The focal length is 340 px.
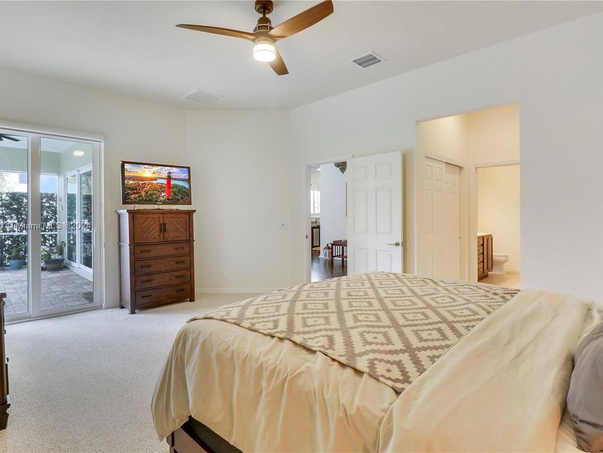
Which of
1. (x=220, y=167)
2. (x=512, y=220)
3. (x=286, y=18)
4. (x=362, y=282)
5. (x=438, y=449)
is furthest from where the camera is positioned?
(x=512, y=220)

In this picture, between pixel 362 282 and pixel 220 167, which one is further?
pixel 220 167

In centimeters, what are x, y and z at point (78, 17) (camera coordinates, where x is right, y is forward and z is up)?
(-183, 272, 171)

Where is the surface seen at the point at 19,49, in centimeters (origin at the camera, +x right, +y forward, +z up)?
(-274, 322, 172)

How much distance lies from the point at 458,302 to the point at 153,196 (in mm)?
4219

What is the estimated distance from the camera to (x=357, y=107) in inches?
176

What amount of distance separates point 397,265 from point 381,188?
3.15 feet

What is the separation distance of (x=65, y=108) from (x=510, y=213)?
790 cm

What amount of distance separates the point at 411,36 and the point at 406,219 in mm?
1940

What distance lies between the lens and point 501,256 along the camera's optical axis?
6621mm

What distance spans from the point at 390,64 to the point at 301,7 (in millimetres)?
1465

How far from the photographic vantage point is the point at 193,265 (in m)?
4.81

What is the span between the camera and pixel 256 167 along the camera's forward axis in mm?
5311

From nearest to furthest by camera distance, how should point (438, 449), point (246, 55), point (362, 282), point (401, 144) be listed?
1. point (438, 449)
2. point (362, 282)
3. point (246, 55)
4. point (401, 144)

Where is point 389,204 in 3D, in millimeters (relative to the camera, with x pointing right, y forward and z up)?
(1064, 4088, 269)

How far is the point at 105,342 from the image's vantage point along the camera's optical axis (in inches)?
128

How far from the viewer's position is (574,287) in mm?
3011

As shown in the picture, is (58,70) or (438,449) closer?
(438,449)

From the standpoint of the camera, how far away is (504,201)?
7152 millimetres

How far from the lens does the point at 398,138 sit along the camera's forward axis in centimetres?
409

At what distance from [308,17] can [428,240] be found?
295cm

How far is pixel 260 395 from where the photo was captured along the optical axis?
115 centimetres
